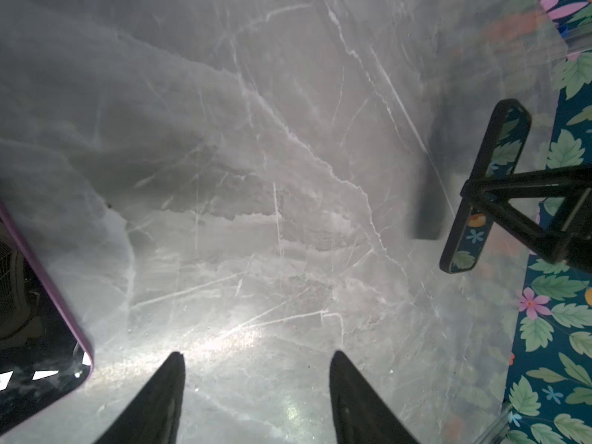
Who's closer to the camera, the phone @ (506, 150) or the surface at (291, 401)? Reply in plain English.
I'd say the surface at (291, 401).
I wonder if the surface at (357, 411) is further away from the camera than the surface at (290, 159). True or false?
False
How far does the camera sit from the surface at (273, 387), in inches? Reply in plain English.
Around 7.8 inches.
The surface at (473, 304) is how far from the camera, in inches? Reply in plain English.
Depth: 17.4 inches.
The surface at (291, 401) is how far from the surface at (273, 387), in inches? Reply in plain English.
Looks like 1.1 inches.
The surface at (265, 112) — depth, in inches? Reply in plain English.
That's 6.4 inches.
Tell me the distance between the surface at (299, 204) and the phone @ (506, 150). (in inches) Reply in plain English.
approx 8.3 inches
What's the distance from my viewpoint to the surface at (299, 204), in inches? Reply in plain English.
I'd estimate 7.5 inches.
